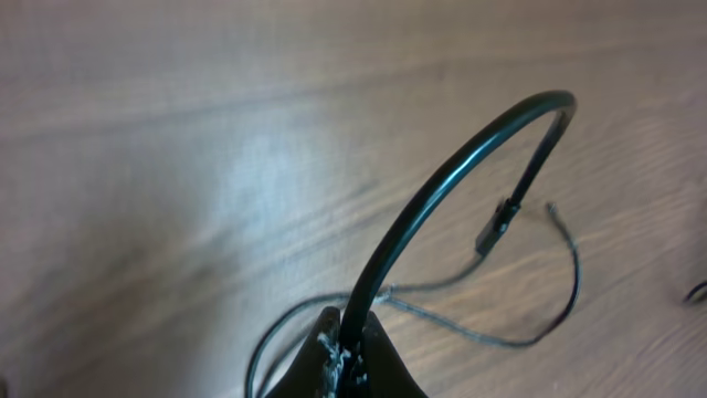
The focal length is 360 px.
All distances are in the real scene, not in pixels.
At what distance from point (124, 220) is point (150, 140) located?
5.9 centimetres

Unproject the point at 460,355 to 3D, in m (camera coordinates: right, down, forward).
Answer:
(0.100, 0.147, 0.339)

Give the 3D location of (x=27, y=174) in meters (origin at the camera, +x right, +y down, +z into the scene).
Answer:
(-0.212, -0.017, 0.230)

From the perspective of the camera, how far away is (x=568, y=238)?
40.5 centimetres

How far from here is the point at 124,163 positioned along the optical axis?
25.0cm

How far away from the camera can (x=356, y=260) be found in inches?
12.12

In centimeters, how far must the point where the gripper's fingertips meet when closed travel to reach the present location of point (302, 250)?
20.1

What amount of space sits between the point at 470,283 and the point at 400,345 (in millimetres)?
92

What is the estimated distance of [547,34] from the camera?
0.420 meters

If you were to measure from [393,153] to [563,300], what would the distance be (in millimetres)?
257

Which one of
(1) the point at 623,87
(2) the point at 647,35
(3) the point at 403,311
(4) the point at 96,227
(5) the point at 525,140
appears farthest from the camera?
(2) the point at 647,35

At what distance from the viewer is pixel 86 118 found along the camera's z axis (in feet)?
0.801

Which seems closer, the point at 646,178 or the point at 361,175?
the point at 361,175

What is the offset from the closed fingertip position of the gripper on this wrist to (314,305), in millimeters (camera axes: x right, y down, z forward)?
(-32, 52, 196)

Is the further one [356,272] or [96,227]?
[356,272]

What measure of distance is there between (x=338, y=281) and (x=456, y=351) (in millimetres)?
138

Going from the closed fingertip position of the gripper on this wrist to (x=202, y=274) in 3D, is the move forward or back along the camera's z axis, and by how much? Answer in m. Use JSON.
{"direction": "forward", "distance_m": 0.168}

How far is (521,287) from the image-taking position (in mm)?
373

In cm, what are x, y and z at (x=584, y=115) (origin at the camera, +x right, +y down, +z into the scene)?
(28.0, -10.2, 43.3)

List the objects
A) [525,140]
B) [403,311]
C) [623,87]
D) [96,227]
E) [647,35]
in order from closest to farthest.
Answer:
[96,227], [403,311], [525,140], [623,87], [647,35]

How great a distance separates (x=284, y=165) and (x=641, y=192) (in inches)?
18.14

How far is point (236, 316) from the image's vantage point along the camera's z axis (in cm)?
26.9

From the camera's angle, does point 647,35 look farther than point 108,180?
Yes

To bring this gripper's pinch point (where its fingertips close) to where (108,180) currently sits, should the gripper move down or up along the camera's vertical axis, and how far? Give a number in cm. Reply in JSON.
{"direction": "up", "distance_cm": 4.7}

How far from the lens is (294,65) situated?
302 millimetres

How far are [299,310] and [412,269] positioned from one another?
0.108m

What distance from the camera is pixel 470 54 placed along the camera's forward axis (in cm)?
37.4
